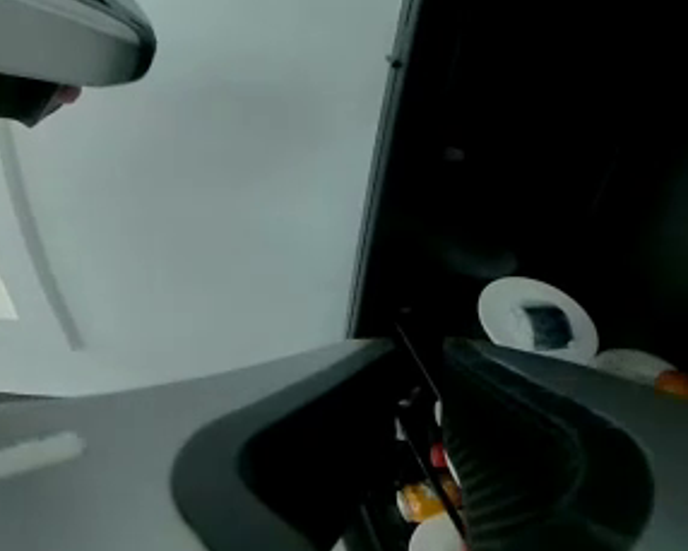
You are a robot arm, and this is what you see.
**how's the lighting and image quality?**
blurry, with the right side very dark

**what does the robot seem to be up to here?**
maybe reaching into a dark compartment

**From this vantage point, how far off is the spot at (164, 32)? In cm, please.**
about 43.5 centimetres

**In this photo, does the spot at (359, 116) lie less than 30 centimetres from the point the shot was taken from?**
no

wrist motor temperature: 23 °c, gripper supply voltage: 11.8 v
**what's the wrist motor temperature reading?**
23 °c

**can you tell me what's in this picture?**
a gripper's dark jaws reach toward a very dark space holding a white round dish with something dark on it and a few colorful items, with a big pale panel on the left.

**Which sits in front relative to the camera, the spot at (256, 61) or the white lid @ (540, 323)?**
the white lid @ (540, 323)

